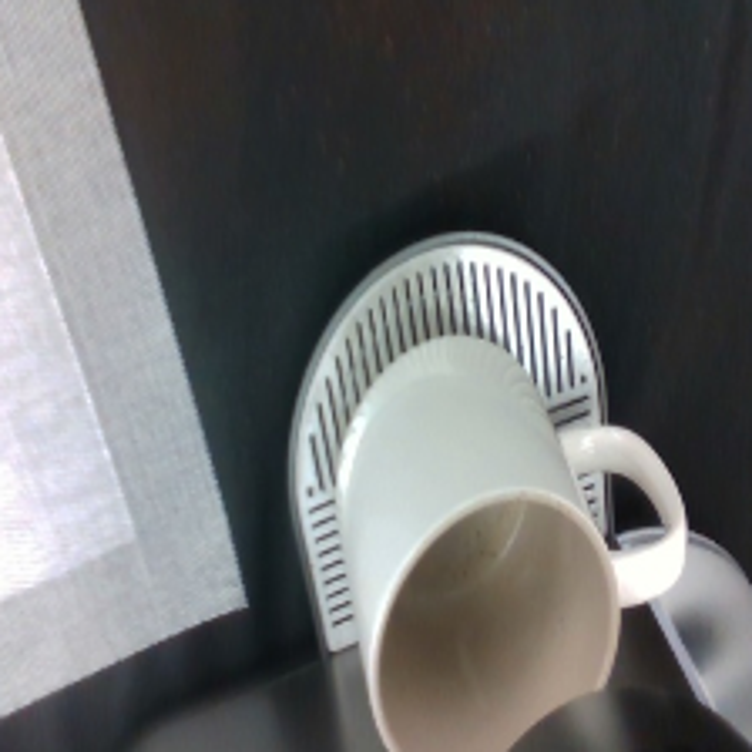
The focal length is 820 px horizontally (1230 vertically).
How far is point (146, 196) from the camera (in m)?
0.34
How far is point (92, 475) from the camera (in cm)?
37.9
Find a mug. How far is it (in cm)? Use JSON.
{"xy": [488, 592], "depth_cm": 38.6}
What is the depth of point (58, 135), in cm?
33.2
